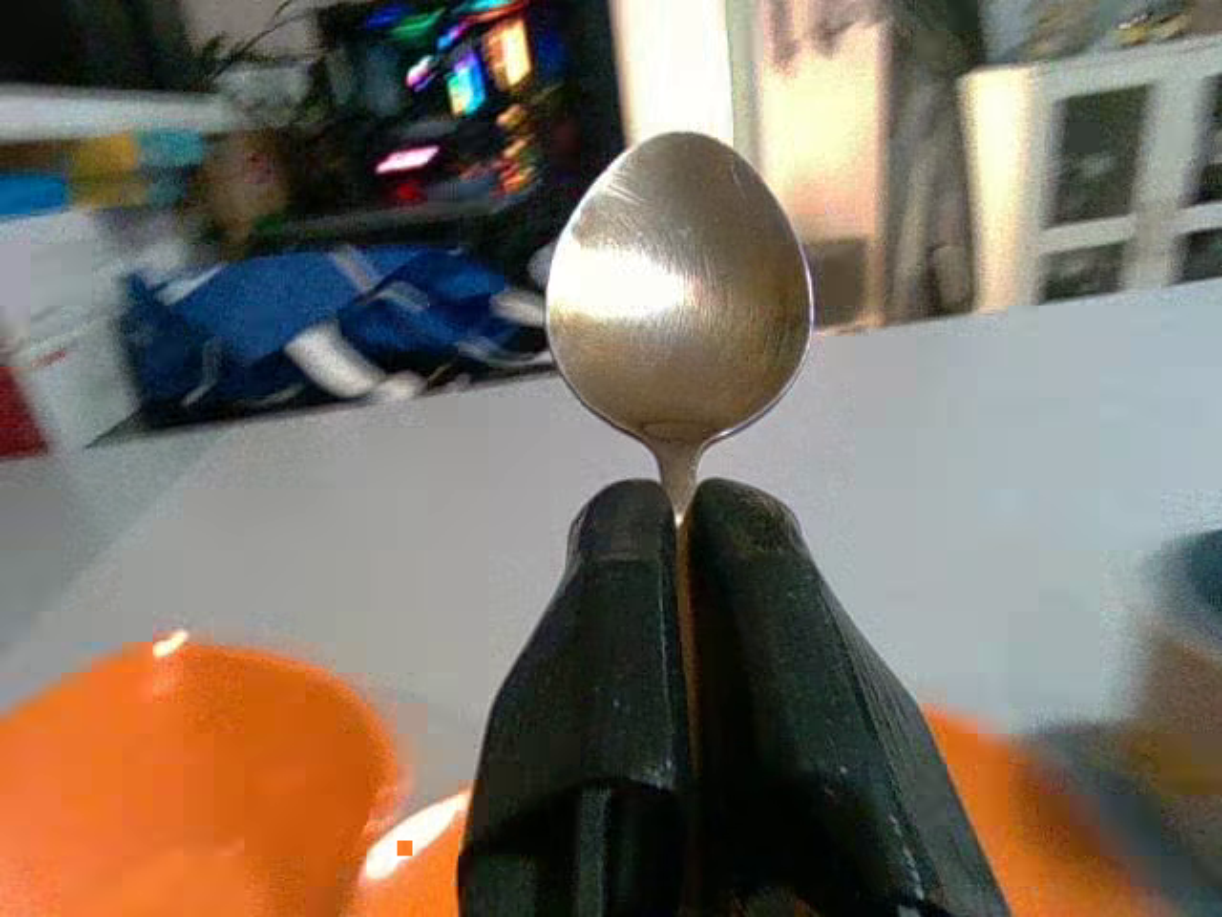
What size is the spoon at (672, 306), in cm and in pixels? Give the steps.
Real size: about 4.7 cm
Edge pixels: (589, 405), (771, 192)
Size in the image = sqrt((771 - 589)^2 + (405 - 192)^2) = 280 px
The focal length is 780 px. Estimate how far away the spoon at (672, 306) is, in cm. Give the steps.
Distance from the camera = focal length * real size / size in the image = 780 * 4.7 / 280 = 13.1 cm
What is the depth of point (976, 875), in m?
0.056
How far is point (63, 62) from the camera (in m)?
0.828
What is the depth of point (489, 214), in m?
0.912
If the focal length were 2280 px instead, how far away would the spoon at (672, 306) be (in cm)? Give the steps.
Distance from the camera = focal length * real size / size in the image = 2280 * 4.7 / 280 = 38.3 cm
